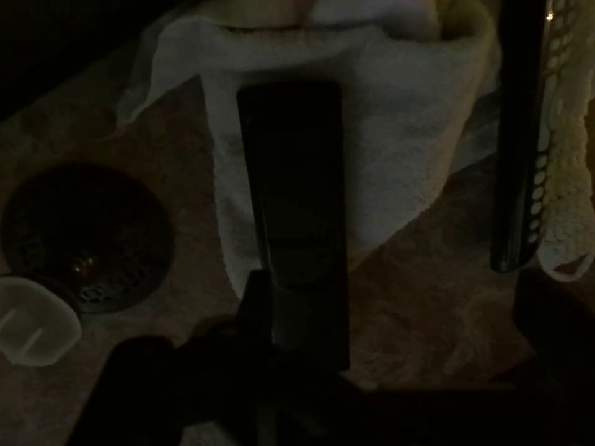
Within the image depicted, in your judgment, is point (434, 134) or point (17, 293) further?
point (434, 134)

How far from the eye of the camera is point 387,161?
224 mm

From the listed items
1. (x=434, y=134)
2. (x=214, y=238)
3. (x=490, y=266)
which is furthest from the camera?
(x=490, y=266)

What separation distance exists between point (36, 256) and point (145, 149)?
0.085 m

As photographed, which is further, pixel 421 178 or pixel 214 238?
pixel 214 238

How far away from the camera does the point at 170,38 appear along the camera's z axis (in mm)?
203

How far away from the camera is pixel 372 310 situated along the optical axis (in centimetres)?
31.4

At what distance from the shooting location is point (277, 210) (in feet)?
0.788

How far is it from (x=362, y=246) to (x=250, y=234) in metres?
0.066

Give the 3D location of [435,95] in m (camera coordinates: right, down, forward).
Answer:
(0.059, -0.054, 0.193)

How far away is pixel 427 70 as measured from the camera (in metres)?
0.187

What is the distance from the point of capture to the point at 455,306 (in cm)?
32.1

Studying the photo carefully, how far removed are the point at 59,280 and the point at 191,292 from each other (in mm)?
106

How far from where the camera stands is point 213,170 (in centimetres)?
26.6

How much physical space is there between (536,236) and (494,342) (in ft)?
0.349

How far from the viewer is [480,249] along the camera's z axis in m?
0.310

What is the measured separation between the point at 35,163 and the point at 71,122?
0.101ft

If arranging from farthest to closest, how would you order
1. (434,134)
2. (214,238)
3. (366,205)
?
1. (214,238)
2. (366,205)
3. (434,134)

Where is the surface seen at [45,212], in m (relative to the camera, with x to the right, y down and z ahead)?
(-0.138, -0.006, 0.254)

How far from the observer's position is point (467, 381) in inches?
13.47

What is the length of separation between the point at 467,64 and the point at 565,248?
0.626 ft

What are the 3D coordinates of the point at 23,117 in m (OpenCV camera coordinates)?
(-0.143, -0.055, 0.243)
